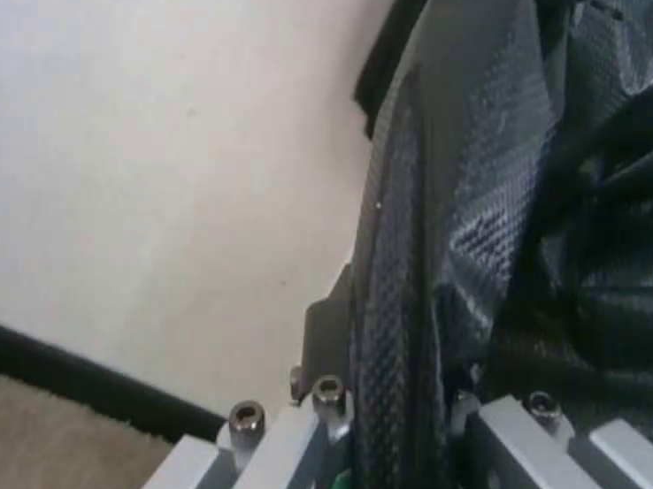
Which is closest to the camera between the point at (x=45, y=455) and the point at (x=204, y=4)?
The point at (x=204, y=4)
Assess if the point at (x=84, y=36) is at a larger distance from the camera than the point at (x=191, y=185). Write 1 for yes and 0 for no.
0
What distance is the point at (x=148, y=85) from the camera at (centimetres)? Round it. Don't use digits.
Thirty-six centimetres
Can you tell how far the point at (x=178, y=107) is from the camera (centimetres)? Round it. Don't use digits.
Thirty-seven centimetres
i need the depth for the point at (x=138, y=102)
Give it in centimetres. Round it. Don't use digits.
Thirty-seven centimetres
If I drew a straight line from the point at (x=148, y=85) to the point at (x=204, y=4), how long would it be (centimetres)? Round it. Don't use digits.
Seven centimetres
